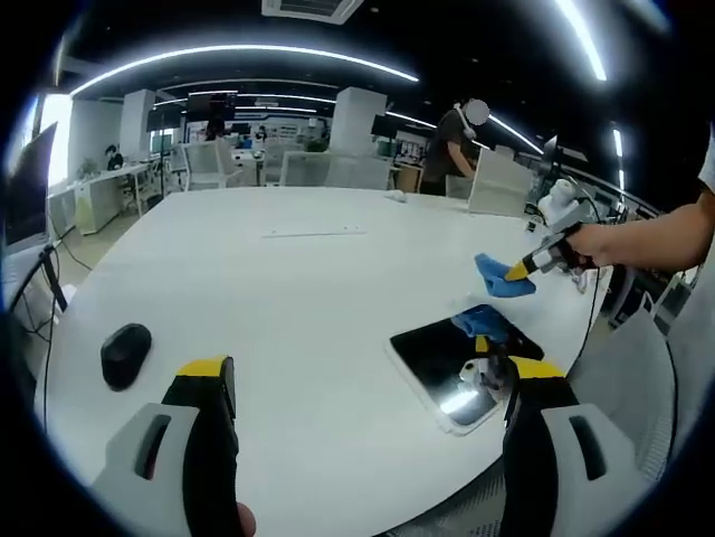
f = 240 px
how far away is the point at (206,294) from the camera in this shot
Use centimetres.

Roughly 33.3 centimetres.

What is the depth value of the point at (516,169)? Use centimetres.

Roughly 121.7 centimetres.

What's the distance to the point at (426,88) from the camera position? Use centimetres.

Roughly 401.9 centimetres.

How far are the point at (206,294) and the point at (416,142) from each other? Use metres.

Roughly 5.830 metres.

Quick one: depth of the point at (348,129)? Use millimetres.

Roughly 4311 millimetres.

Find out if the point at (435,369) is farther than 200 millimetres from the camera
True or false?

True.

